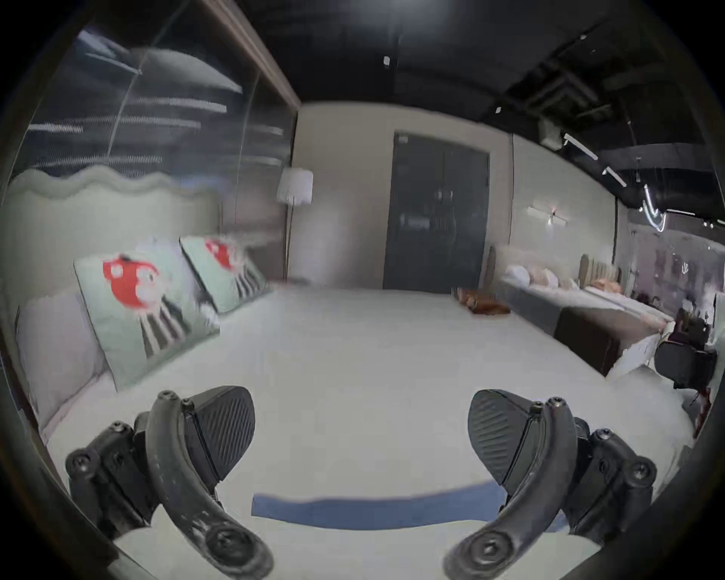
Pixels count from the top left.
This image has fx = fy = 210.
What's the camera depth reading for the point at (247, 363), in m? A rough figure will do.
0.5 m
Find the distance between the point at (204, 206) and the camera. I need it in m. A rough figure will do.
1.1 m
Which would the camera see as farther away: the point at (514, 306) or the point at (425, 231)?
the point at (425, 231)
What distance separates the point at (227, 248) from the camera, in m? A rough figure will do.
0.9 m
In this picture, how far from the camera is the point at (354, 108), in m? A rough figure will do.
2.3 m
Tell me the distance from the camera to the point at (280, 202). I need it in m. A rough figure will do.
2.4 m
